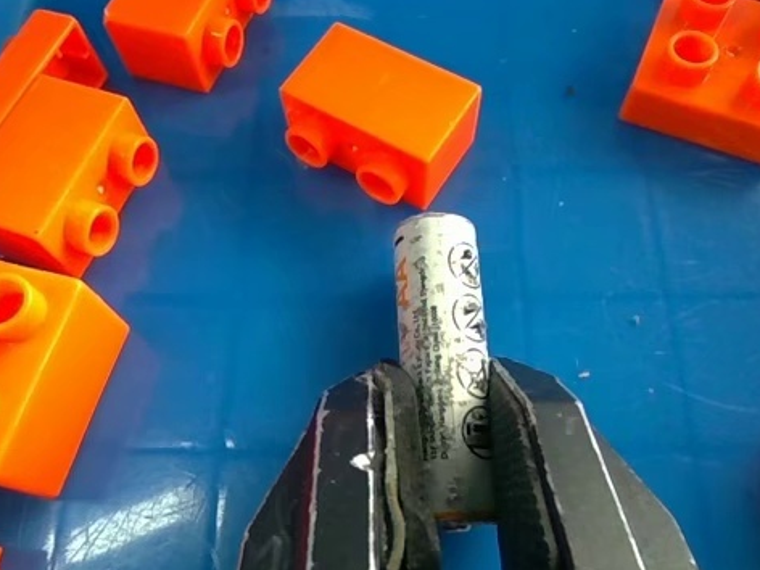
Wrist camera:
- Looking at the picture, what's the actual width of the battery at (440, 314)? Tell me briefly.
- The estimated width of the battery at (440, 314) is 1.2 cm.
